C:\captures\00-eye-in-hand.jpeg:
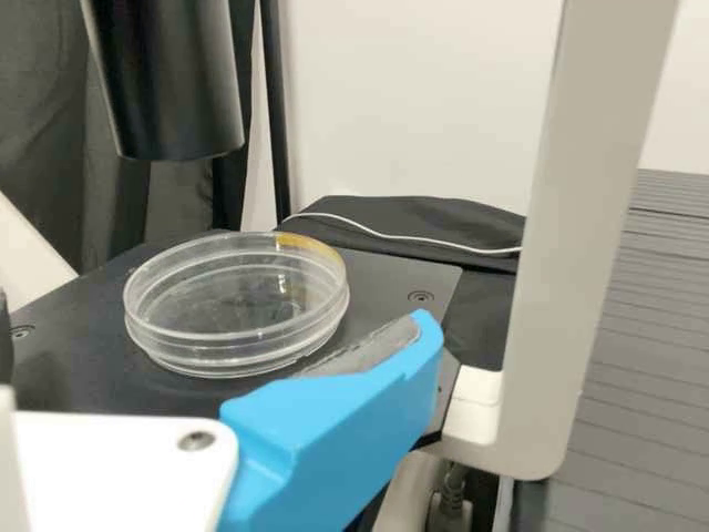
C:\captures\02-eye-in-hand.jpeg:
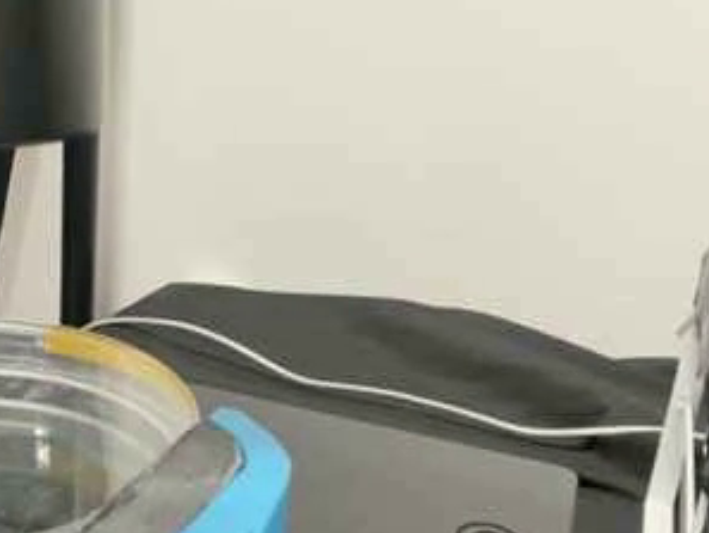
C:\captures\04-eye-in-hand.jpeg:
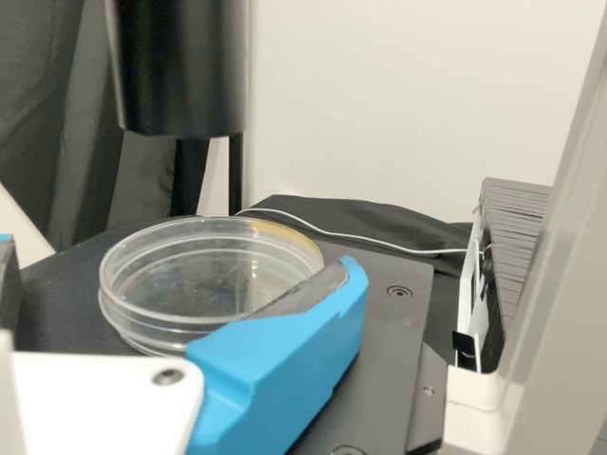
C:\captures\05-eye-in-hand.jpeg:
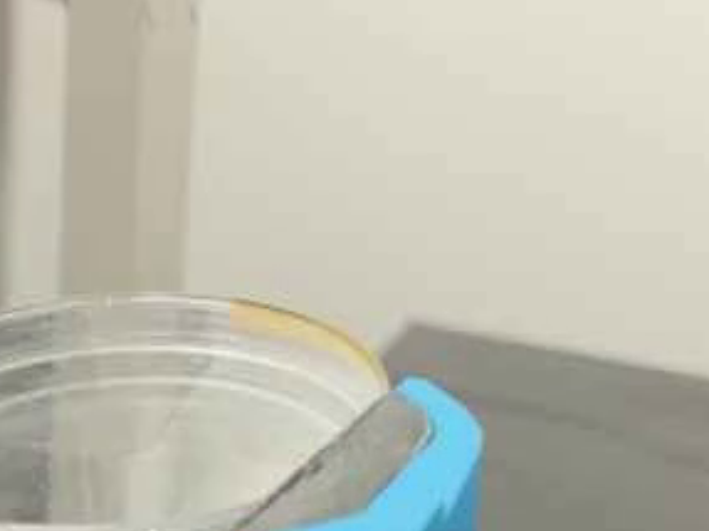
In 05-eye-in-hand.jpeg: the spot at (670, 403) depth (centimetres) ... 71
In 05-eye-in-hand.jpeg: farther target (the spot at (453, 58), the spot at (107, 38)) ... spot at (453, 58)
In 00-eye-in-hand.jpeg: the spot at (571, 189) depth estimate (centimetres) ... 13
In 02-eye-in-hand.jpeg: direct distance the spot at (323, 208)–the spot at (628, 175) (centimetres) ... 22
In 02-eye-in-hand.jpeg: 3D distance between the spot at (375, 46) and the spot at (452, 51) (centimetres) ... 5
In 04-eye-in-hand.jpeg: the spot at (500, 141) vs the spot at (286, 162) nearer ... spot at (500, 141)
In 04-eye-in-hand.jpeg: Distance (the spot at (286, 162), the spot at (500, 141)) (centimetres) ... 38
